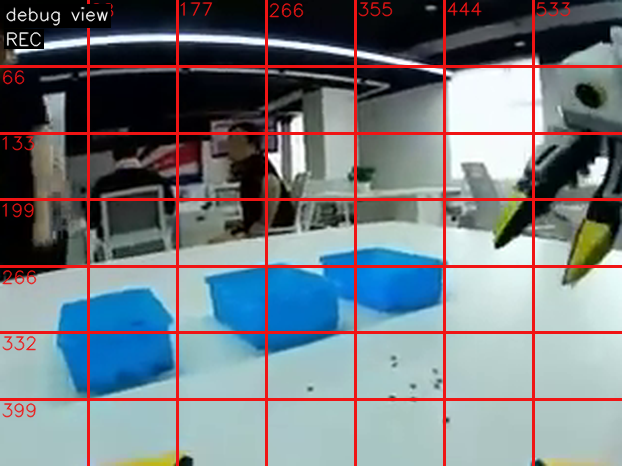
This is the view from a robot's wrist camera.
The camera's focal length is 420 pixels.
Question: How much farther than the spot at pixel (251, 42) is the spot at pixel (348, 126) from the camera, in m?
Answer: I'd say 1.6 metres.

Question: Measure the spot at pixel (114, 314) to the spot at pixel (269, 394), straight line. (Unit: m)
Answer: Somewhere around 0.3 metres.

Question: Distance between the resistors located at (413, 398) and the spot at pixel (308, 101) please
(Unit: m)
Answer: It's about 5.4 metres.

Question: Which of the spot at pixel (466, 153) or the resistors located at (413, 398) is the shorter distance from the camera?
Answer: The resistors located at (413, 398) is nearer the lens.

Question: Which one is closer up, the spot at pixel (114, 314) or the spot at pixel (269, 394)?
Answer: Looks like the spot at pixel (269, 394).

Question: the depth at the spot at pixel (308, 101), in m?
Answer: Roughly 5.4 metres.

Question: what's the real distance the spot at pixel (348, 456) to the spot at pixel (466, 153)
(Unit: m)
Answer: Approximately 5.3 metres.

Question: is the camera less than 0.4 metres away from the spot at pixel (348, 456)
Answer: Yes.

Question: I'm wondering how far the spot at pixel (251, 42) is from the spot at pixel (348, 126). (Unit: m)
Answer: About 2.0 metres, straight-line.

